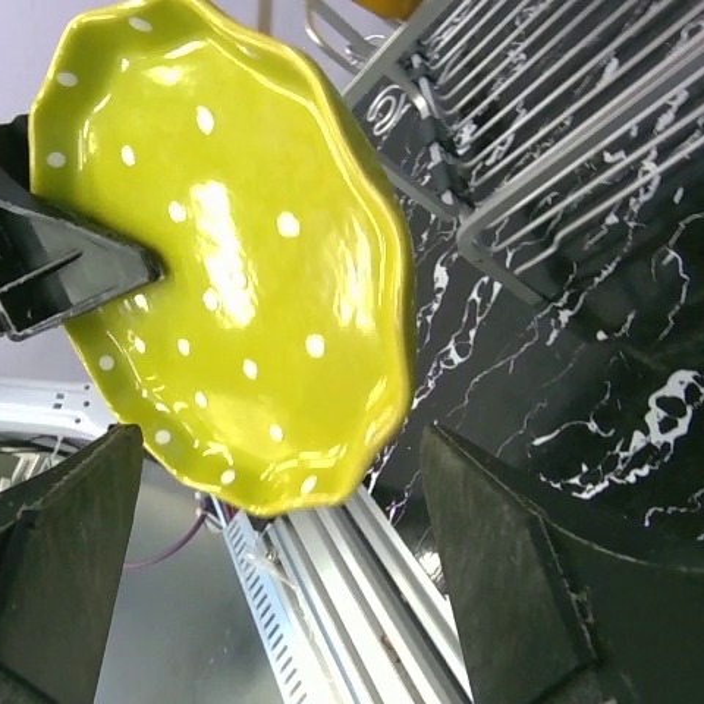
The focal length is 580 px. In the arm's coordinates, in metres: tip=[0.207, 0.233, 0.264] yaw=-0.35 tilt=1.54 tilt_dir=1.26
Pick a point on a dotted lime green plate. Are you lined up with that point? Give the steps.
Dotted lime green plate: pixel (185, 131)
Spot straight below the gripper: (686, 593)
Error right in the picture ≈ -0.006 m
Error up in the picture ≈ 0.110 m
Picture right, in the arm's axes = (cos(yaw), sin(yaw)) = (cos(-0.35), sin(-0.35)) = (0.939, -0.343)
Picture up, in the arm's axes = (-sin(yaw), cos(yaw)) = (0.343, 0.939)
Move = error right * picture right + error up * picture up = -0.006 * (0.939, -0.343) + 0.110 * (0.343, 0.939) = (0.032, 0.105) m
New position = tip + move = (0.207, 0.233) + (0.032, 0.105) = (0.239, 0.338) m
Length of the move = sqrt(0.032^2 + 0.105^2) = 0.110 m
Lined up (within 0.02 m)? 0.110 >= 0.02, so no
